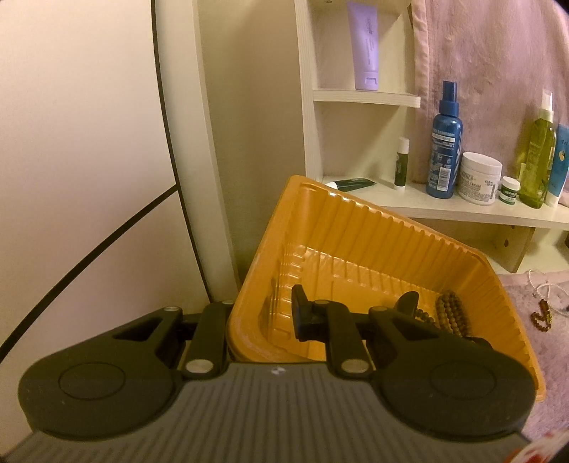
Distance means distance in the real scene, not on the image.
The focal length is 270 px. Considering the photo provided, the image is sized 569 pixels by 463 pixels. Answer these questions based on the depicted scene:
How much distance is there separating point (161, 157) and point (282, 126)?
0.185 meters

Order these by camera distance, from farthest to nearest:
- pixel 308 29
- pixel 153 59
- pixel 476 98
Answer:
1. pixel 153 59
2. pixel 476 98
3. pixel 308 29

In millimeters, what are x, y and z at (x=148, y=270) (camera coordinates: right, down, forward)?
(-180, 62, 338)

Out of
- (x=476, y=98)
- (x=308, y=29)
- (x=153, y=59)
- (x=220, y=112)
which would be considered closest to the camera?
(x=308, y=29)

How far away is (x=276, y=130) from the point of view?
15.17 inches

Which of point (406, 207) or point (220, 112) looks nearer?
point (406, 207)

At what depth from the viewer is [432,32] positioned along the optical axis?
0.764 feet

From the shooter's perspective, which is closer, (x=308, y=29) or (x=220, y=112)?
(x=308, y=29)

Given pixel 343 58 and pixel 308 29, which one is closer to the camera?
pixel 308 29

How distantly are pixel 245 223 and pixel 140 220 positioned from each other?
0.204 meters

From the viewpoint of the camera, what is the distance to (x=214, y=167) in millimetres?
388

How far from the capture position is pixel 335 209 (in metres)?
0.243

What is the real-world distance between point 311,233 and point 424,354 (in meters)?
0.197

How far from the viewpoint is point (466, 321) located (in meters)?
0.228

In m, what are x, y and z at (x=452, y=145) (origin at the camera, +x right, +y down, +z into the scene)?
(0.213, -0.099, 0.263)

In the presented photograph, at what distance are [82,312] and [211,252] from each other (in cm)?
26.4

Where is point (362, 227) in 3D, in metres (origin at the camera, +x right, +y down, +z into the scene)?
(0.082, 0.001, 0.247)

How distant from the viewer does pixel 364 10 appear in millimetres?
217

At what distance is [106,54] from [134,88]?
6.7 cm

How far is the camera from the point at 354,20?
22.3cm

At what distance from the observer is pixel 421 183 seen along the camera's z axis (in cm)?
34.3

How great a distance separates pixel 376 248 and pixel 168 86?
0.348 m

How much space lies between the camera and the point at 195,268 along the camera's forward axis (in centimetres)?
46.0
